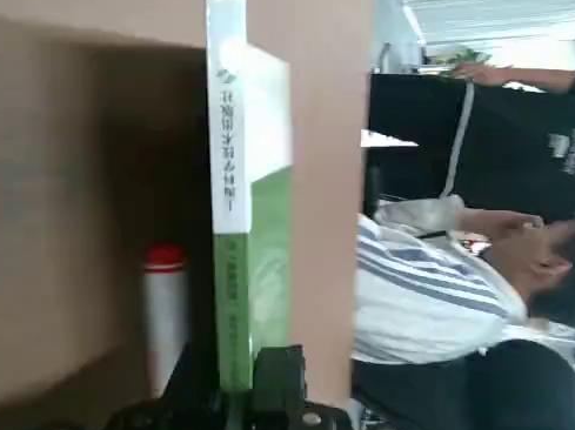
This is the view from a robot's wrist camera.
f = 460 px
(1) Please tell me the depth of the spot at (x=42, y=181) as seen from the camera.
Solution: approximately 13.4cm
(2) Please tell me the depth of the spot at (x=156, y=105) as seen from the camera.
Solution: approximately 18.2cm
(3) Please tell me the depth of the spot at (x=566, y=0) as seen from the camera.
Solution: approximately 486.0cm
